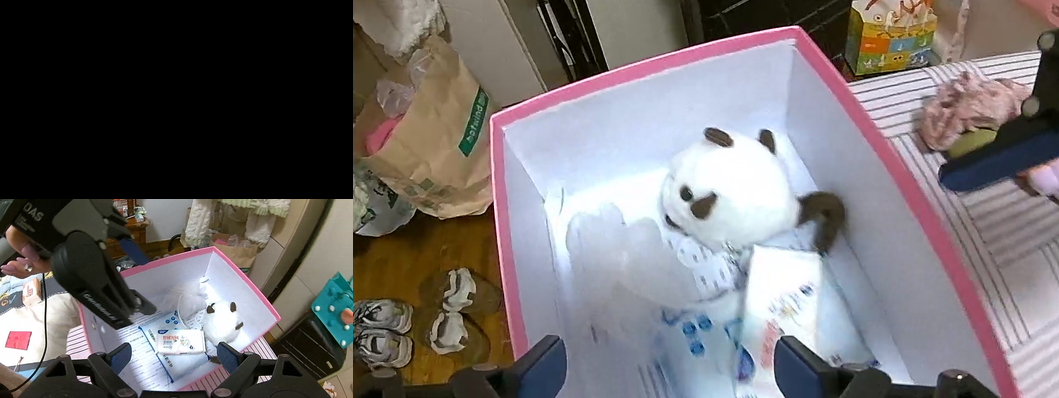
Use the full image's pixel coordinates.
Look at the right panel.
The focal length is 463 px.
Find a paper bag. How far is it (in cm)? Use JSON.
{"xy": [431, 125], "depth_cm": 80.6}
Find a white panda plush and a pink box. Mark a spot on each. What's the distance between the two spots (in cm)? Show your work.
White panda plush: at (735, 189), depth ≈ 26.3 cm
Pink box: at (648, 67), depth ≈ 26.1 cm
Difference across the image ≈ 8.8 cm
Depth difference = 26.3 - 26.1 = 0.2 cm
Distance = sqrt(difference across the image^2 + depth difference^2) = sqrt(8.8^2 + 0.2^2) = 8.8 cm
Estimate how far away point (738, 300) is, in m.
0.280
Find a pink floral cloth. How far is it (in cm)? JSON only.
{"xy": [963, 108], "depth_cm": 27.6}
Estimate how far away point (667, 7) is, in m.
0.961
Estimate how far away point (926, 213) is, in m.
0.196
